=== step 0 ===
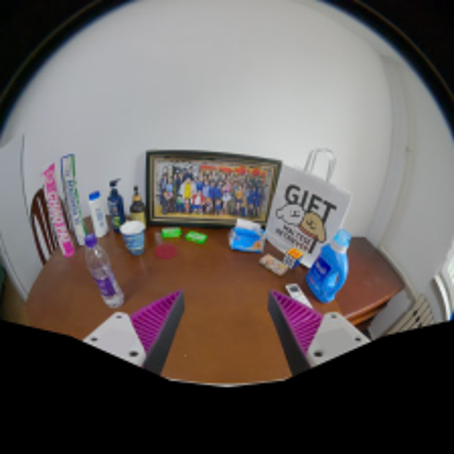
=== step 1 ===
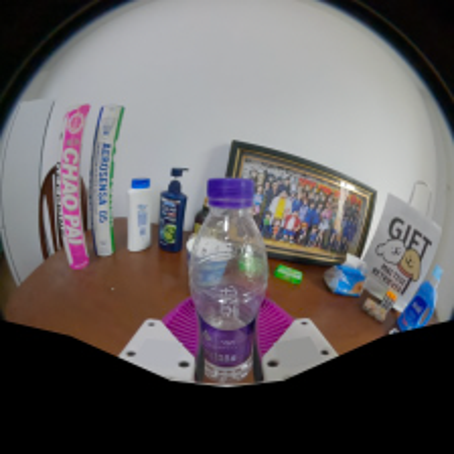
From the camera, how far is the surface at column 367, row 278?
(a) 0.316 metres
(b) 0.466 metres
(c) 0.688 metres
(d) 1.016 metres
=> (b)
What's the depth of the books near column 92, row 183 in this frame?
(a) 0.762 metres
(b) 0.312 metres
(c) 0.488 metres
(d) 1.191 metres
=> (b)
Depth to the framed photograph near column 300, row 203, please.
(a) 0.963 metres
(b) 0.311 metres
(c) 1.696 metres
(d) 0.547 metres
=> (d)
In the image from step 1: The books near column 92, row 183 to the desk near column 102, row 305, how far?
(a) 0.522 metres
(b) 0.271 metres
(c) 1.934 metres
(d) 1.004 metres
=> (b)
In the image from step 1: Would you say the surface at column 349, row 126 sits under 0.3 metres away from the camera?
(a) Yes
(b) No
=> (b)
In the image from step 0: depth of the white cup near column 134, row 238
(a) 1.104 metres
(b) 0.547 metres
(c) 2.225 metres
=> (b)
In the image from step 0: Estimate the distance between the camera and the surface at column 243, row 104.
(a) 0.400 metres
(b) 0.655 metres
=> (b)
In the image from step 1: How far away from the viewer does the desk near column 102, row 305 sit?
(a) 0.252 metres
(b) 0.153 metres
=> (a)
